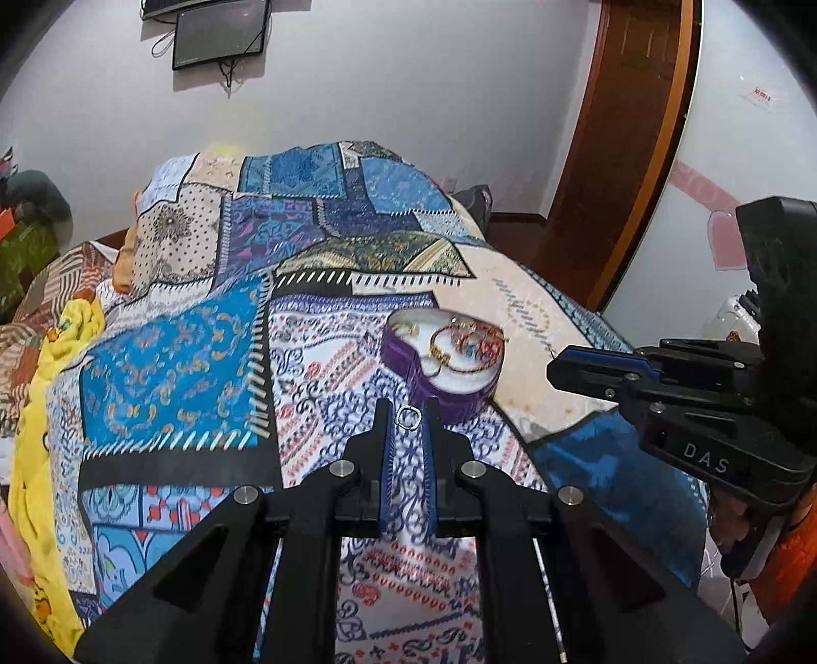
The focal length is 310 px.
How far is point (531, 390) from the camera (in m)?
0.251
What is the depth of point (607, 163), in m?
1.410
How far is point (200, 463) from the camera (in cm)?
15.1
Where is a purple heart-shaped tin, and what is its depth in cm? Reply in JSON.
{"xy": [462, 393], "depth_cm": 19.8}
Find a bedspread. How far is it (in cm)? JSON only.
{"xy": [203, 357], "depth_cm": 22.7}
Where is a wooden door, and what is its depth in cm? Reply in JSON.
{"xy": [628, 127], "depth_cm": 118.7}
